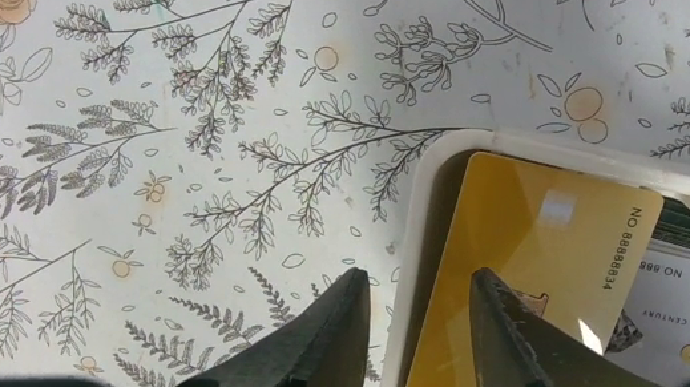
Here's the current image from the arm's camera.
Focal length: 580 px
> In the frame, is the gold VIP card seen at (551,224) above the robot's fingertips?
Yep.
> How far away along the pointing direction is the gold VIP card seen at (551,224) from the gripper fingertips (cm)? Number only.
1.3
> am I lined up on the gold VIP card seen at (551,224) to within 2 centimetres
Nope.
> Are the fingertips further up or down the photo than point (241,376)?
Up.
